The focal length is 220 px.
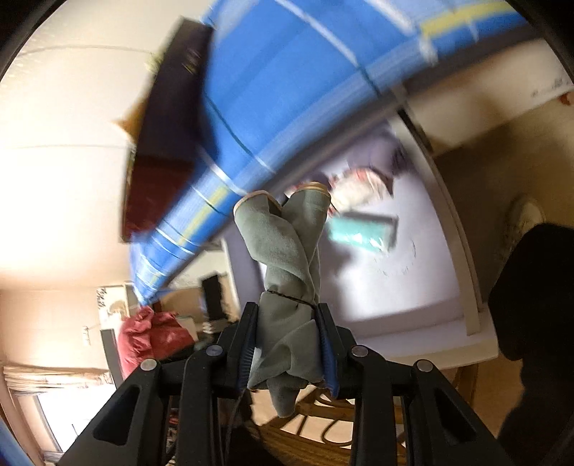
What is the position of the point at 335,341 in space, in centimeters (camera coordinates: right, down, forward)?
(2.0, 3.6, 8.0)

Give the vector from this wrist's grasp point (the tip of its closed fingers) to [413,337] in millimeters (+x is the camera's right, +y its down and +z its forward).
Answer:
(157, 71, 94)

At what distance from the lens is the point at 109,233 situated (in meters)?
1.111

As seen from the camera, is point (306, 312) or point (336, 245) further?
point (336, 245)

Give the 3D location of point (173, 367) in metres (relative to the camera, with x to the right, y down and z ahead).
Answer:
(-0.041, 0.043, 0.066)

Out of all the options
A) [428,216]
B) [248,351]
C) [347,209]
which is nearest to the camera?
[248,351]

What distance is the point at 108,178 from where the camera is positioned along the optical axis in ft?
2.291

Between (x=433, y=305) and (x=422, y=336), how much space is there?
0.040m

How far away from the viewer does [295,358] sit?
3.43 inches

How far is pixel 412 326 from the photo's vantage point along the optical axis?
0.236m

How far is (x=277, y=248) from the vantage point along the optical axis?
3.94 inches

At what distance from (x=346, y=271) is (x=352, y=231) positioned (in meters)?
0.060

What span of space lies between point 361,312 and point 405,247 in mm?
110

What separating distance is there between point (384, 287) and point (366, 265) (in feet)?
0.131

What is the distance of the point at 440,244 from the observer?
211mm

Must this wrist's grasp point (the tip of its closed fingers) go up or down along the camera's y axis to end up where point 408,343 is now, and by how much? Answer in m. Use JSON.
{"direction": "down", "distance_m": 0.079}

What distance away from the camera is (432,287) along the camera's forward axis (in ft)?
0.717

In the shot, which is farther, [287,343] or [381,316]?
[381,316]

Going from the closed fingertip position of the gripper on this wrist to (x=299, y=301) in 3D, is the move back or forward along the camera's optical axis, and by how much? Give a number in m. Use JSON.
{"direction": "back", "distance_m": 0.027}

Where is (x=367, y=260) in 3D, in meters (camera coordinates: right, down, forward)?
(0.112, 0.014, 0.286)

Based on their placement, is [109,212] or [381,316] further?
[109,212]

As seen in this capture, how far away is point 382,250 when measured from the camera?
0.880 ft

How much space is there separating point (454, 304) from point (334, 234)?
198 millimetres

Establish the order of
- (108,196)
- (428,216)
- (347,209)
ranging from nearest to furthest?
(428,216), (347,209), (108,196)

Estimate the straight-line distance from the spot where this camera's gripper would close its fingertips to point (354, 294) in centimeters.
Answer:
19.9

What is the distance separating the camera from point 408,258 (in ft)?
0.793

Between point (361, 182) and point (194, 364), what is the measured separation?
0.963 feet
